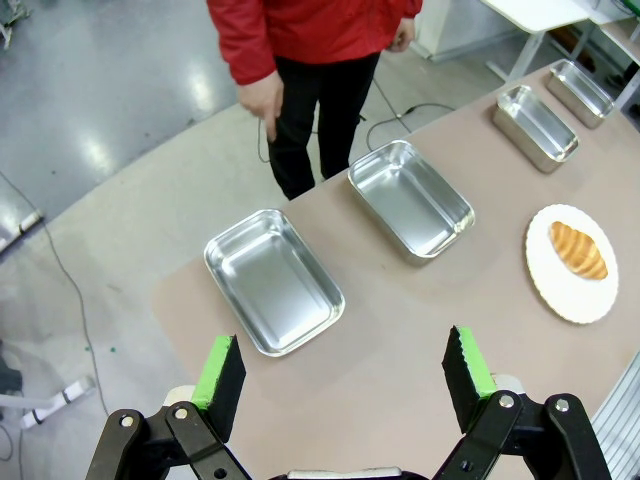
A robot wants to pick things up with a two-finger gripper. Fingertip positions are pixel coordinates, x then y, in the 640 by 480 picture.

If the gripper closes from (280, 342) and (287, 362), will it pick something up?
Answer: Yes

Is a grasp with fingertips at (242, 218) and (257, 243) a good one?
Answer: Yes

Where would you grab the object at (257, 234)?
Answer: [[215, 303], [243, 294]]

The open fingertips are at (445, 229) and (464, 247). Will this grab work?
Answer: Yes

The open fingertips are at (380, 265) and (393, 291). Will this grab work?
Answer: No

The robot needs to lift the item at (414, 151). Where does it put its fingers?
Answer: [[378, 248], [395, 225]]

